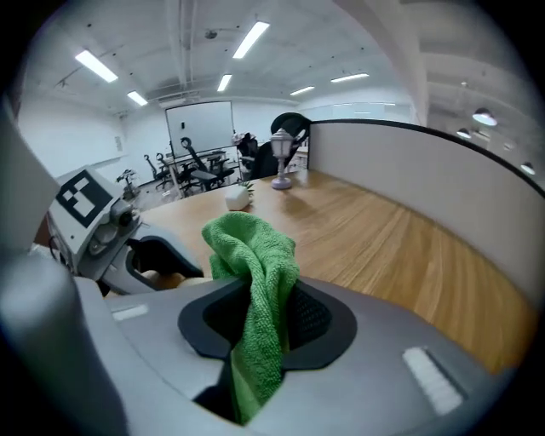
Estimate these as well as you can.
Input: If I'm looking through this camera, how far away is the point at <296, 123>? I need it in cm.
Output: 64.9 centimeters
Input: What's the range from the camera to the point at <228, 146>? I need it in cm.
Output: 235.1 centimeters
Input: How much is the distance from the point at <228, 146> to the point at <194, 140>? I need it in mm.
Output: 673 millimeters
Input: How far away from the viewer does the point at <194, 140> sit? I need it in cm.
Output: 196.2 centimeters
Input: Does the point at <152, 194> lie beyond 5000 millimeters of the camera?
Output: No
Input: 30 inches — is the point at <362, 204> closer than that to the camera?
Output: Yes
